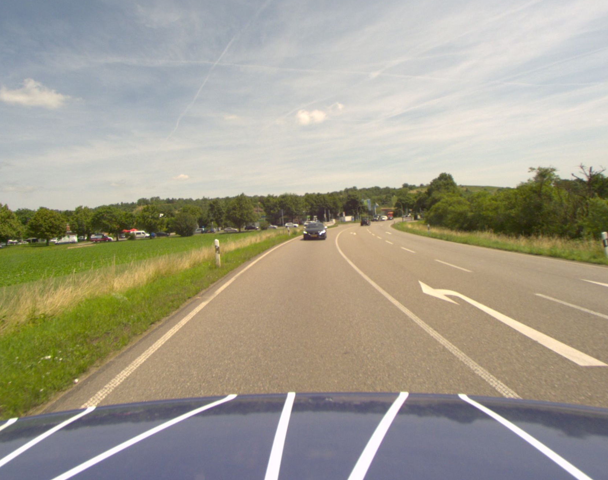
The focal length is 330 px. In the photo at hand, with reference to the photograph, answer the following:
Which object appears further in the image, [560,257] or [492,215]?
[492,215]

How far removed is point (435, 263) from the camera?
1252cm

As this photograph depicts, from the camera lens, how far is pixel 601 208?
1783 cm

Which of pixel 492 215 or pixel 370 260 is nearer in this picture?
pixel 370 260

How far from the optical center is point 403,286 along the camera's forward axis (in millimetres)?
8374

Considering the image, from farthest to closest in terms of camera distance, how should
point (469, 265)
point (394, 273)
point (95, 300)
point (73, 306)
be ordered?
point (469, 265), point (394, 273), point (95, 300), point (73, 306)

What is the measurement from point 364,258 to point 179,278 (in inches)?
308

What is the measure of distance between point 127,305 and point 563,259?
1402 cm

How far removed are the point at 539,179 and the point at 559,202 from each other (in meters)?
2.66

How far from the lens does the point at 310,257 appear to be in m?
15.4

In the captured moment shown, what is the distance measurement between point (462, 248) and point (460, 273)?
30.0 ft

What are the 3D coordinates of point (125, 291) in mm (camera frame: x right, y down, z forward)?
(-4574, 1296, 8384)

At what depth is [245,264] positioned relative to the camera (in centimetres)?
1321

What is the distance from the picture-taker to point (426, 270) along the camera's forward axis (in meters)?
10.9

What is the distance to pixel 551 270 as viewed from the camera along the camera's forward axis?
10.5m

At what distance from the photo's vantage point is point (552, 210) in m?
23.7

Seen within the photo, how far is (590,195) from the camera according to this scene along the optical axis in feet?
67.1

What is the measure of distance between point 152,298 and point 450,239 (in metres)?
21.3

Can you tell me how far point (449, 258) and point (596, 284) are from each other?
5828 millimetres

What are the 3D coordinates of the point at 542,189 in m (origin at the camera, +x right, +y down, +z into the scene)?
(18.00, -3.89, 25.85)

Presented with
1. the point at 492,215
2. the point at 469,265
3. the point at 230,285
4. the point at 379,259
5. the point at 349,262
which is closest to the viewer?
the point at 230,285

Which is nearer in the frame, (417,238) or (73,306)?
(73,306)

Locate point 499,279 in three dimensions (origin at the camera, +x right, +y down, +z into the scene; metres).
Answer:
(5.17, 1.03, 9.12)
